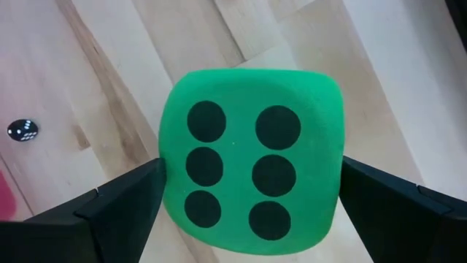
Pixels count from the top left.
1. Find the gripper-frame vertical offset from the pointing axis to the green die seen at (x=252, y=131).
2.3 cm up.
